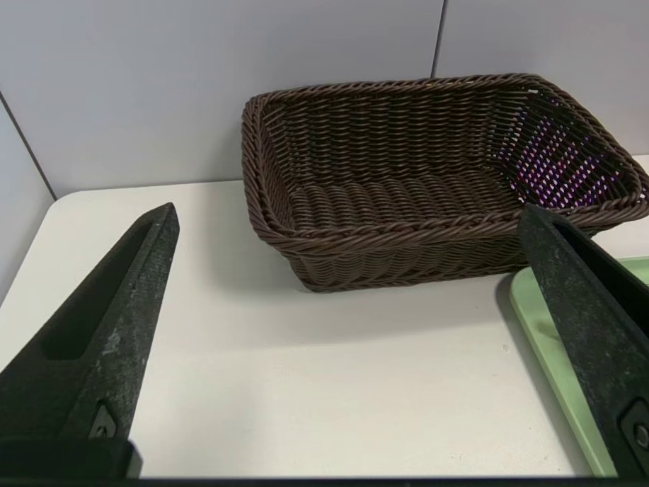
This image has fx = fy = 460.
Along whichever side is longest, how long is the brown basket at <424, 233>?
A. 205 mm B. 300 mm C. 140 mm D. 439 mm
B
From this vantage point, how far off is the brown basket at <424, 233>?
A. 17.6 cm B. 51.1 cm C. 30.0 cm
C
